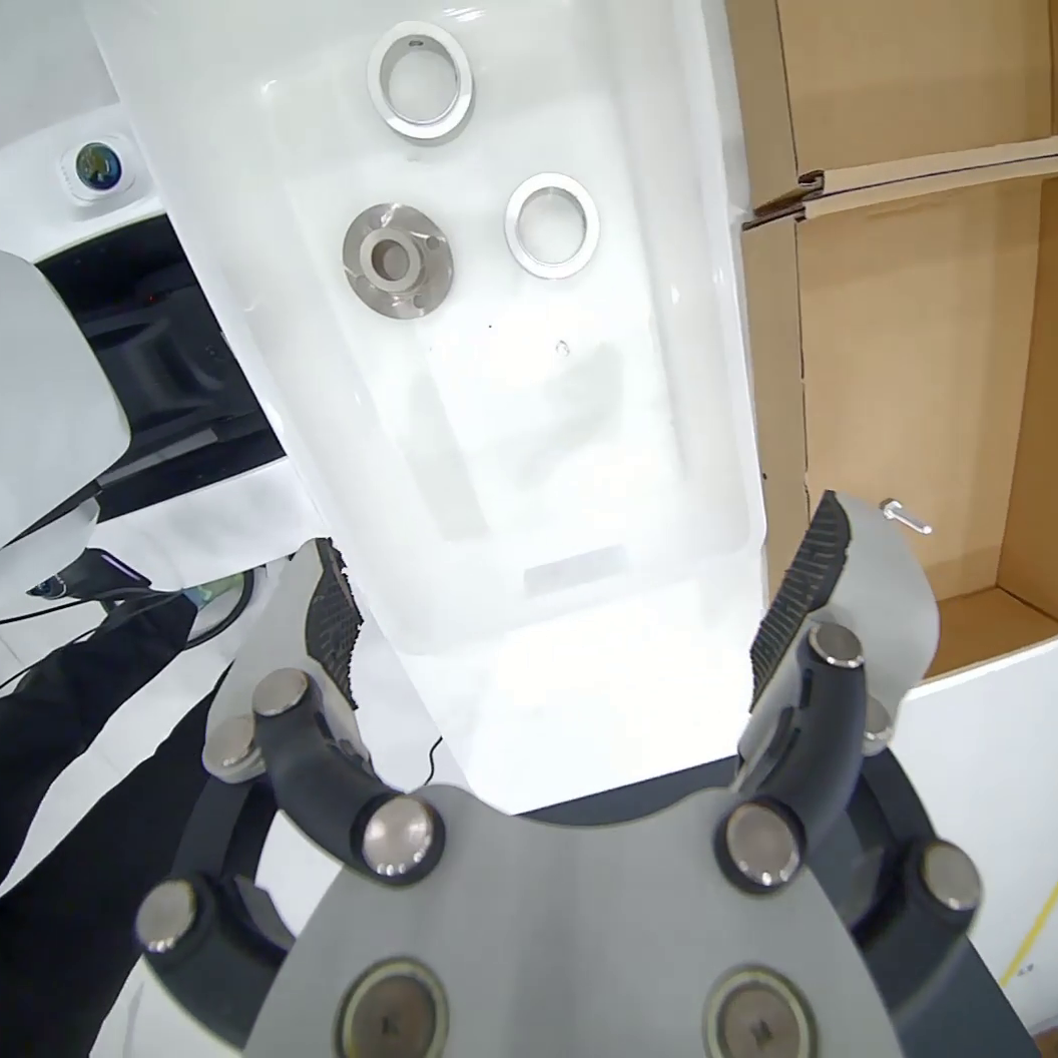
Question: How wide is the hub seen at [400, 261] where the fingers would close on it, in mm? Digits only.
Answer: 56

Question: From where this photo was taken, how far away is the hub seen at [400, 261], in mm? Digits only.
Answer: 243

